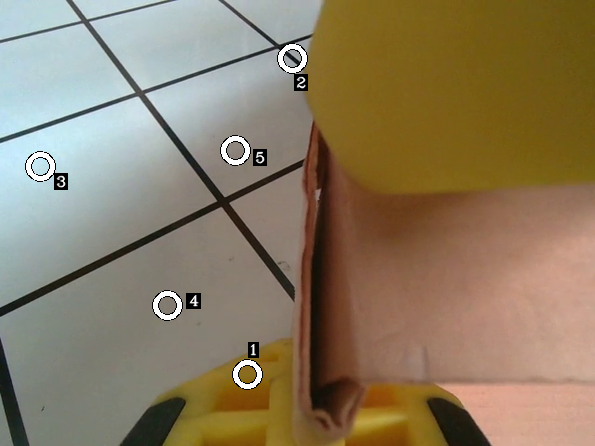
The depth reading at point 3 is 0.18m.
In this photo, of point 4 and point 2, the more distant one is point 2.
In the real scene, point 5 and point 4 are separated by 0.09m, point to point.
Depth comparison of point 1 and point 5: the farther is point 5.
